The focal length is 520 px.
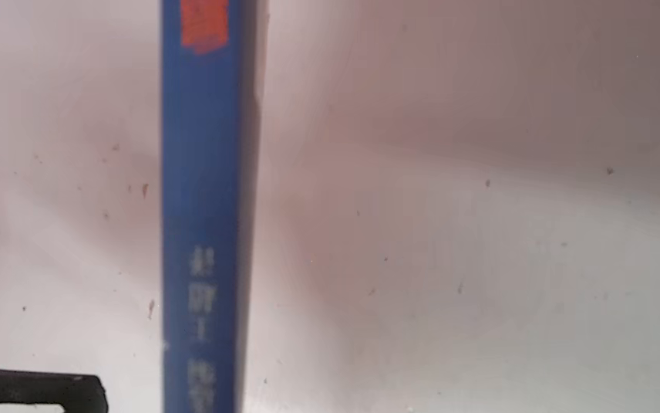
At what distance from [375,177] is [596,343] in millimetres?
97

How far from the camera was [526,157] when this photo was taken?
214mm

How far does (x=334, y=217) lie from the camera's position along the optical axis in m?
0.242

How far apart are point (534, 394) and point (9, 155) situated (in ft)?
1.151

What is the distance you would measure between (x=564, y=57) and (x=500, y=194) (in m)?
0.048

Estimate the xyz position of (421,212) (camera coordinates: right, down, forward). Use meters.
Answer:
(0.034, 0.003, 0.227)

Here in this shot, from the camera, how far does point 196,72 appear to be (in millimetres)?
53

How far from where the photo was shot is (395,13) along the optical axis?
0.238 meters

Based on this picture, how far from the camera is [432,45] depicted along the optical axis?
23.1 centimetres

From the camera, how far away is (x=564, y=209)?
0.208 m

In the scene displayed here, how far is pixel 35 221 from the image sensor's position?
32.7 centimetres

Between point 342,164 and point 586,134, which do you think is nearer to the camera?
point 586,134

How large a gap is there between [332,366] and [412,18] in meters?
0.142

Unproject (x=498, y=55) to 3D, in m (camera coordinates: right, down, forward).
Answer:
(0.059, -0.051, 0.221)

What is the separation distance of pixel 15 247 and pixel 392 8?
0.287 m

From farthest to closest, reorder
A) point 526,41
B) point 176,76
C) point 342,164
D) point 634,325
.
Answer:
point 342,164 → point 526,41 → point 634,325 → point 176,76

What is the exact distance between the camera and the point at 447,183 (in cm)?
22.4

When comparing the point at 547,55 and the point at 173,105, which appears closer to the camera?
the point at 173,105

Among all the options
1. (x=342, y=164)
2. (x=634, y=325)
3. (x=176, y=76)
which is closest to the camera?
(x=176, y=76)

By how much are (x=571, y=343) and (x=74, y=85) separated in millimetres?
299

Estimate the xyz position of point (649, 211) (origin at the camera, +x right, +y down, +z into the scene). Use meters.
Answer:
(0.100, 0.003, 0.199)

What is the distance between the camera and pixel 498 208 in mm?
216
